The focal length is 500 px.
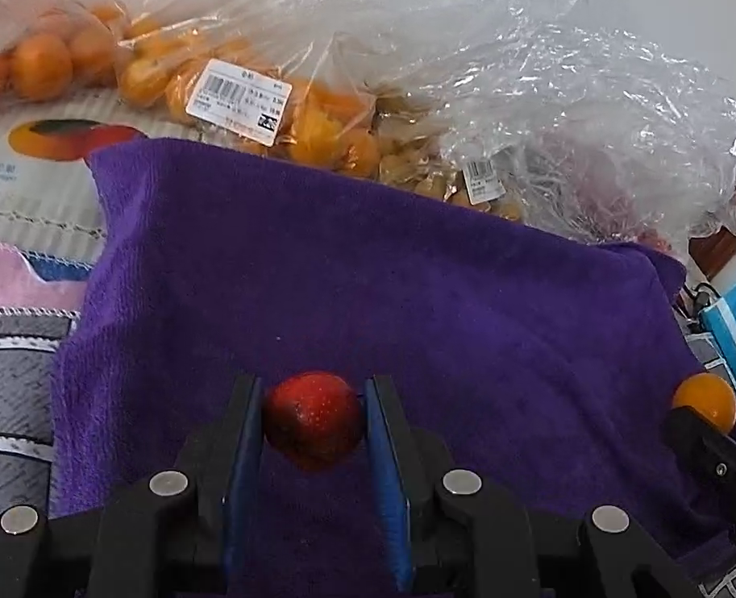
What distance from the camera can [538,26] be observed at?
278 mm

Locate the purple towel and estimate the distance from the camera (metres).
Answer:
(385, 284), 0.239 metres

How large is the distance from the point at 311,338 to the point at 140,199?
87 mm

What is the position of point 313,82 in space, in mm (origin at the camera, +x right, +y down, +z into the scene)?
(-28, -119, 253)

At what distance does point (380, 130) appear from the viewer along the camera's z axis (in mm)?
302

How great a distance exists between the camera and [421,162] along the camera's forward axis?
0.930 ft

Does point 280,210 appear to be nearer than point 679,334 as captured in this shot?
Yes

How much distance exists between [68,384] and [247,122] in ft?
0.623

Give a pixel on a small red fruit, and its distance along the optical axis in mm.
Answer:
[312, 419], 112 mm

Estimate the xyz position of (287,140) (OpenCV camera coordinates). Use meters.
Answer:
(-0.043, -0.087, 0.260)

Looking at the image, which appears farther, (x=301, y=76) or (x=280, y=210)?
(x=301, y=76)

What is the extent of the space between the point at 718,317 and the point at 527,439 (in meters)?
0.293

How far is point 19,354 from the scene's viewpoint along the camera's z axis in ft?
0.448

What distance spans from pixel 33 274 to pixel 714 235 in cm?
75.2

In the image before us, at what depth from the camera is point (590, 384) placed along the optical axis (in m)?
0.260

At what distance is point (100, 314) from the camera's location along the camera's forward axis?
129 millimetres

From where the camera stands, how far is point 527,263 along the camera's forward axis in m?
0.283

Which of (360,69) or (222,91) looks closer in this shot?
(222,91)

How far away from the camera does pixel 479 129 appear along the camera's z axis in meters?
0.285
